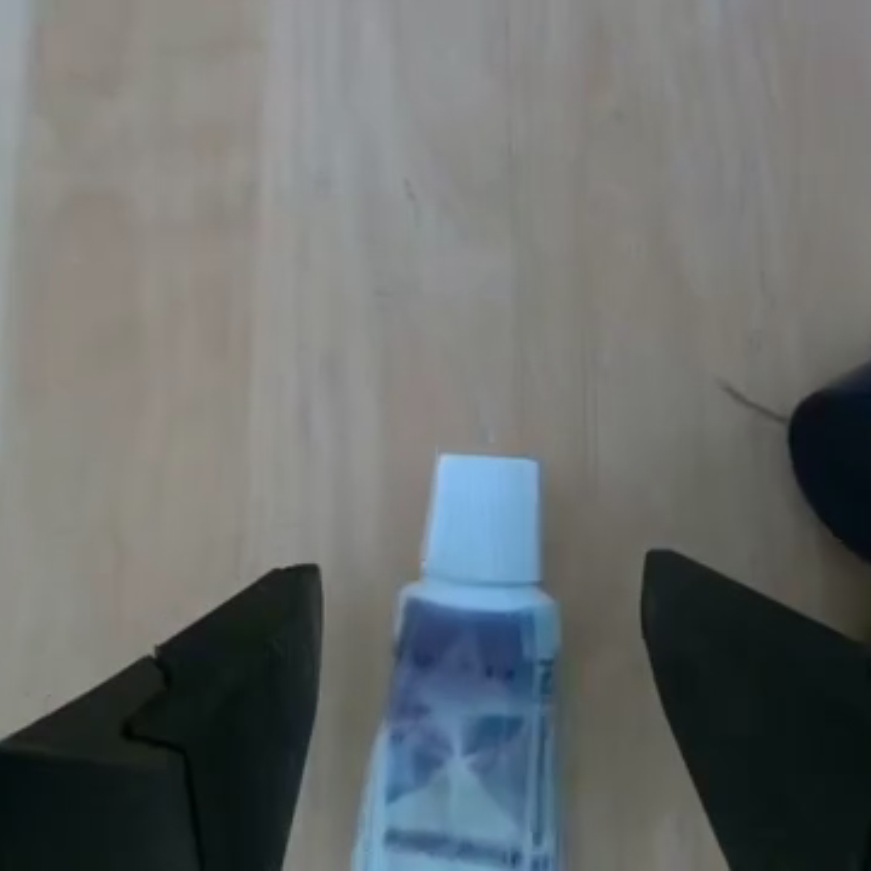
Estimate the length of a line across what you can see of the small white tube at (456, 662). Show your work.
True size ≈ 2.3 cm
Edge pixels: (393, 662), (555, 662)
Apparent size = 555 - 393 = 162 px
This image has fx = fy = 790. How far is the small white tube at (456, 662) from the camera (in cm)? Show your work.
Depth = focal length · true size / apparent size = 790 · 2.3 / 162 = 11.2 cm
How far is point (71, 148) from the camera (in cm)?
14.7
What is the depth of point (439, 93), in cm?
14.1
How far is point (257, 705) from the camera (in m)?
0.076
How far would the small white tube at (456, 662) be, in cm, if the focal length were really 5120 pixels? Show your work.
Depth = focal length · true size / apparent size = 5120 · 2.3 / 162 = 72.7 cm
